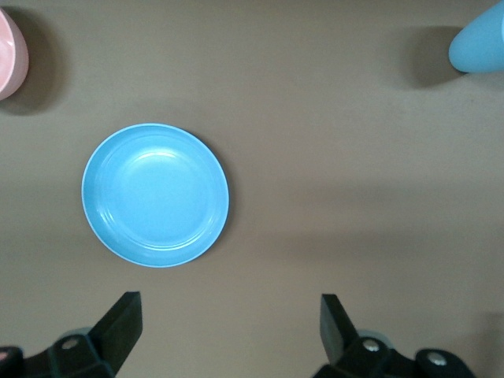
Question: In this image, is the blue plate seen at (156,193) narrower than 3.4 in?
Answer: No.

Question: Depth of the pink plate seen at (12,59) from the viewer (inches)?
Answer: ~14 in.

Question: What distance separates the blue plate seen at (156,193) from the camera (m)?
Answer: ~0.43 m.

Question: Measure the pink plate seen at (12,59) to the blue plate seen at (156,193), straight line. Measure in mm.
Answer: ~223 mm.

